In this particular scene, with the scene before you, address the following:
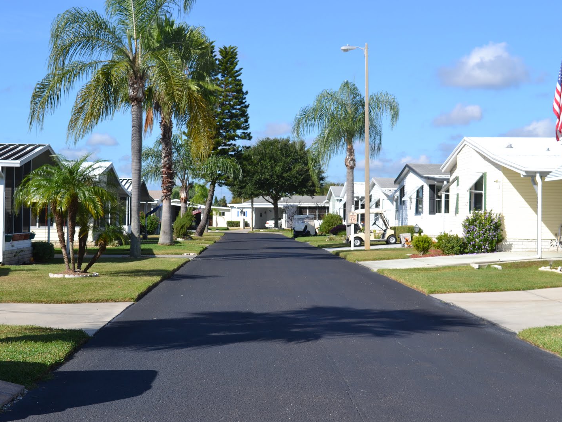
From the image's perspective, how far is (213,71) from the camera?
28615 millimetres

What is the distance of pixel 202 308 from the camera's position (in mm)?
11808

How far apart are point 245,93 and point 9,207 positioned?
30988 mm

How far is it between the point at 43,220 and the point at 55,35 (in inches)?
427

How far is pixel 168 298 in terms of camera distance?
521 inches

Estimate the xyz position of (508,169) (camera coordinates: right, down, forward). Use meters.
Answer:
(8.64, -1.56, 23.86)

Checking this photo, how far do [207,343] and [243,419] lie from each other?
127 inches

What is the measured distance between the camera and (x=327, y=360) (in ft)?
25.4

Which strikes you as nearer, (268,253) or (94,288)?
(94,288)

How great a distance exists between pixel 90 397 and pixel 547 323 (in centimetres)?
750

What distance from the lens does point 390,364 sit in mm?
7547

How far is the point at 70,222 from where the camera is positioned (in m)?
16.0

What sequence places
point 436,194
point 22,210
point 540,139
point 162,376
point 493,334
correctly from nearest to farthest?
1. point 162,376
2. point 493,334
3. point 22,210
4. point 540,139
5. point 436,194

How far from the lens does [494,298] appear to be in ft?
43.2

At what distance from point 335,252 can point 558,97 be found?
14957mm

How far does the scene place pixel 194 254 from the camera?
90.4 ft

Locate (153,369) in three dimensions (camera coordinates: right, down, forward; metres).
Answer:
(-1.47, 1.83, 7.26)

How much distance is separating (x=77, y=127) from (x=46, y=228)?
320 inches

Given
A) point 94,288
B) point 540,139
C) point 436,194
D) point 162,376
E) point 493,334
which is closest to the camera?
point 162,376

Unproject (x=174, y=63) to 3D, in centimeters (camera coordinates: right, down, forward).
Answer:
(-379, -525, 2233)

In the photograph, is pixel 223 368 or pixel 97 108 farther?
pixel 97 108

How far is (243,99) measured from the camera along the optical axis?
49040mm

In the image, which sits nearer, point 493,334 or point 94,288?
point 493,334
